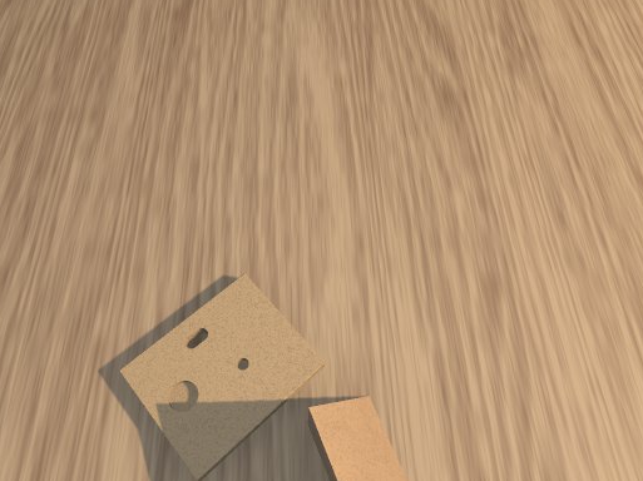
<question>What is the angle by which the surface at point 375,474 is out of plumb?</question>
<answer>32°</answer>
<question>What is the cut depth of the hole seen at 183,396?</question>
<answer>0.4 cm</answer>
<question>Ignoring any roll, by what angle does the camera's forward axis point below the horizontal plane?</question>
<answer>63°</answer>
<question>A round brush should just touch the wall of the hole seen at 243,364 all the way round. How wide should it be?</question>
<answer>0.6 cm</answer>
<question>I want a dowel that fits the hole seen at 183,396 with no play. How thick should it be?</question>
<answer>1.6 cm</answer>
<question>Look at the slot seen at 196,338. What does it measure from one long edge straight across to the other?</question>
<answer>0.7 cm</answer>
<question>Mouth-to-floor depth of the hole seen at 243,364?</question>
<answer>0.5 cm</answer>
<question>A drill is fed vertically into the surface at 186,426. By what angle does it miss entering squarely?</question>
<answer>0°</answer>
